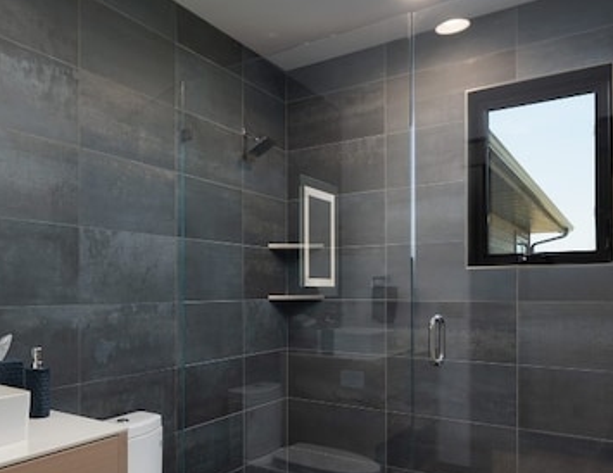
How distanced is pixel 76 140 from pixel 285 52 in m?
1.39

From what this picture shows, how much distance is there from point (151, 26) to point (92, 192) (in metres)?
0.88

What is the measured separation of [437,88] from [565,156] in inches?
27.8

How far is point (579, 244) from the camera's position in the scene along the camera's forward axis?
8.33ft

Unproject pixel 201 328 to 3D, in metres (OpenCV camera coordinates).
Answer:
(-0.53, 0.46, 2.61)

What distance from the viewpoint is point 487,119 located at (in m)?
2.81

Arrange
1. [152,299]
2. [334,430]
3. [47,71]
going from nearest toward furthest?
[47,71], [152,299], [334,430]

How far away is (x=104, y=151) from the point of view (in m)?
2.18

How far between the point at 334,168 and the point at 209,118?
0.69 m

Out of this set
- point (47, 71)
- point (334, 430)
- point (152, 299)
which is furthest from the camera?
point (334, 430)

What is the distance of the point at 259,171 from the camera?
2.93 meters

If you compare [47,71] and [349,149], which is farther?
[349,149]

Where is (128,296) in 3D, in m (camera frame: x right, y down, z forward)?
(-0.77, 0.26, 2.24)

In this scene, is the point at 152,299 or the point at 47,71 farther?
the point at 152,299

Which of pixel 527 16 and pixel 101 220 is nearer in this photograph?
pixel 101 220

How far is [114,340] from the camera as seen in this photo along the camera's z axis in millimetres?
2152

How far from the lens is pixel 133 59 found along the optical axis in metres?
2.36

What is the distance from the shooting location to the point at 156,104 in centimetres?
246

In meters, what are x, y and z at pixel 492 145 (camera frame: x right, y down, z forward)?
(0.90, -0.44, 2.79)

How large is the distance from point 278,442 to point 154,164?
1607 millimetres

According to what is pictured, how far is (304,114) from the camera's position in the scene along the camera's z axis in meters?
2.96

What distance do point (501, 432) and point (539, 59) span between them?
178cm

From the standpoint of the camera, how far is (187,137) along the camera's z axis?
2.64 meters
